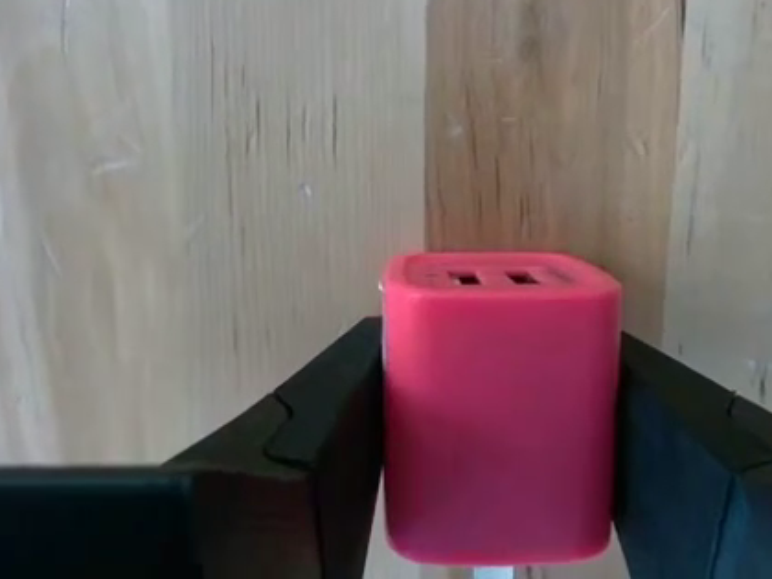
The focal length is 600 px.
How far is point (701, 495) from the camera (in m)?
0.066
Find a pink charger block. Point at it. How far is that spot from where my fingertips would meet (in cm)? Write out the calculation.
Where the fingertips would meet: at (481, 357), depth ≈ 11.0 cm
Pink charger block: at (502, 318), depth ≈ 7.6 cm
Ahead = object depth - fingertip depth = 7.6 - 11.0 = -3.4 cm
Right of the fingertips ≈ 0.0 cm
Down from the fingertips ≈ -1.1 cm
Total distance = sqrt(ahead^2 + right^2 + down^2) = sqrt((-3.4)^2 + 0.0^2 + (-1.1)^2) = 3.6 cm
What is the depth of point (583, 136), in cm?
9.7
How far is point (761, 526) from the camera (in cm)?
5.6
